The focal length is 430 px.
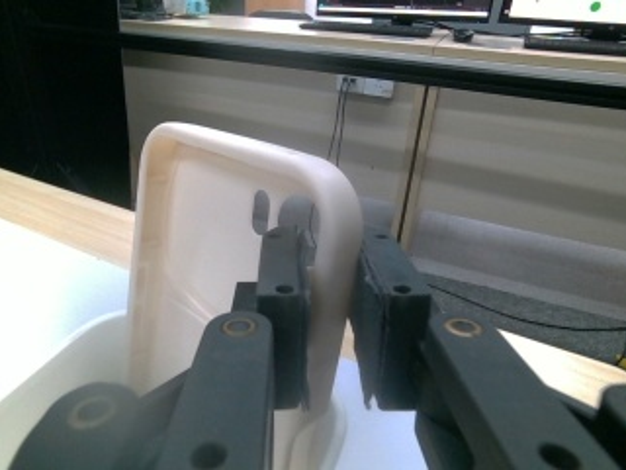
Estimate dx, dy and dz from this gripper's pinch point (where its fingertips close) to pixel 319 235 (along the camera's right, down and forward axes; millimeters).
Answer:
(0, -6, -22)

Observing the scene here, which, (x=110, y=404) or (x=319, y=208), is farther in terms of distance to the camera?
(x=319, y=208)

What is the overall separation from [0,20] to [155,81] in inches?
19.29

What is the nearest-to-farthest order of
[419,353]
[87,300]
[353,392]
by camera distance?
[419,353], [353,392], [87,300]

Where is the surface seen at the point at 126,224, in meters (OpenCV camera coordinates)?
(-0.193, -0.011, 0.428)

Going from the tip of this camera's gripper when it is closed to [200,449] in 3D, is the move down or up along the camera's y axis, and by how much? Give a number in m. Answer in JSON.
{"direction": "down", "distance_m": 0.017}

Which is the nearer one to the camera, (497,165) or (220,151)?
(220,151)

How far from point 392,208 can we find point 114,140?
3.026 feet

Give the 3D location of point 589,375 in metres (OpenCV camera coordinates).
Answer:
(0.183, 0.093, 0.291)

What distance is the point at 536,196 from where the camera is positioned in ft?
4.090

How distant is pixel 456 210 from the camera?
135.6 cm

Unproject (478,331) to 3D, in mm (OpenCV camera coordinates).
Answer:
(27, 16, 71)

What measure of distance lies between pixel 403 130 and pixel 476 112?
7.98 inches

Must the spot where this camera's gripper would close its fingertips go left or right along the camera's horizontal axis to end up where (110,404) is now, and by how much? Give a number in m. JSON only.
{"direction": "left", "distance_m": 0.028}

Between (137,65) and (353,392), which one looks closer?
(353,392)

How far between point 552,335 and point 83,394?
59.15 inches

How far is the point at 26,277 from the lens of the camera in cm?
31.3

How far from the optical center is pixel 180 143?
0.119 m

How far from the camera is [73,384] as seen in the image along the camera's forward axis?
0.435 feet

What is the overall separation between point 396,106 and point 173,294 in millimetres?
1232

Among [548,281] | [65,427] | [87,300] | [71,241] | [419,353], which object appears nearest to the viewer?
[65,427]

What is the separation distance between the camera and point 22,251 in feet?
1.117

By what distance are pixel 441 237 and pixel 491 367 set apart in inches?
58.75

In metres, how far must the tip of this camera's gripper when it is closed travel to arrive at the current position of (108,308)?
0.233

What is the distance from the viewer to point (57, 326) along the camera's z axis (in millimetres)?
271

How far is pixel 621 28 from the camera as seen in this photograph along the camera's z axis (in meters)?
1.233

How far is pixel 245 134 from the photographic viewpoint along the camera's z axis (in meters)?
1.502
